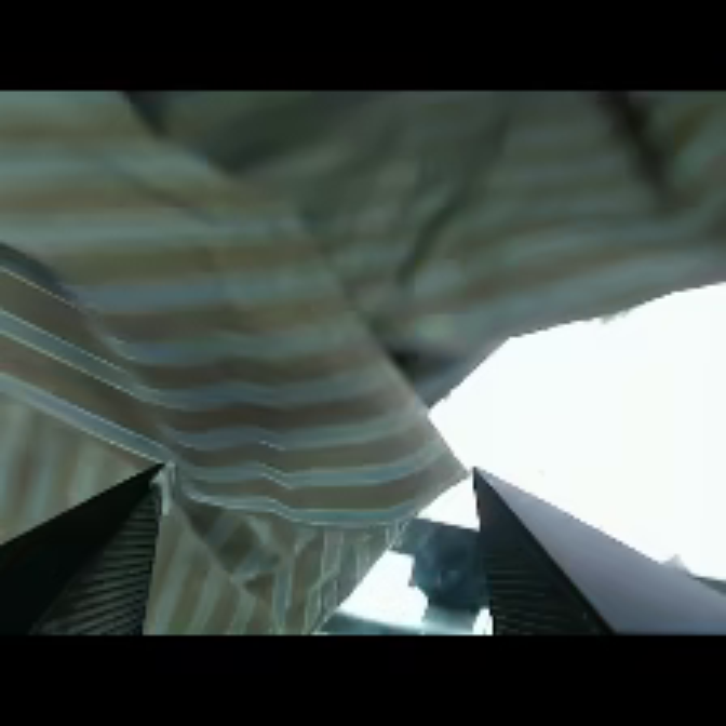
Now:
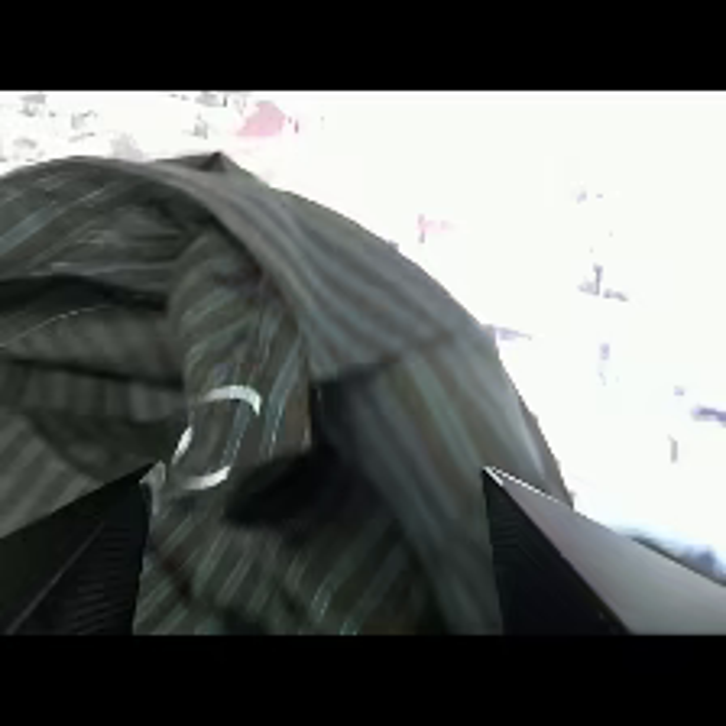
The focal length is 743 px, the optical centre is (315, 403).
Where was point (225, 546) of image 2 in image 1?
moved
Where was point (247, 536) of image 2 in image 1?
moved
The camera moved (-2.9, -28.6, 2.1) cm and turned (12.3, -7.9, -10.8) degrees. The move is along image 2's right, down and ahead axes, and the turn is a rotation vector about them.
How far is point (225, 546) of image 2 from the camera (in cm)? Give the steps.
Match in image 1: it moved, so can't triangulate
Estimated depth ≈ 16.9 cm
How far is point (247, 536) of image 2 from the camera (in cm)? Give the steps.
Match in image 1: it moved, so can't triangulate
Estimated depth ≈ 16.9 cm
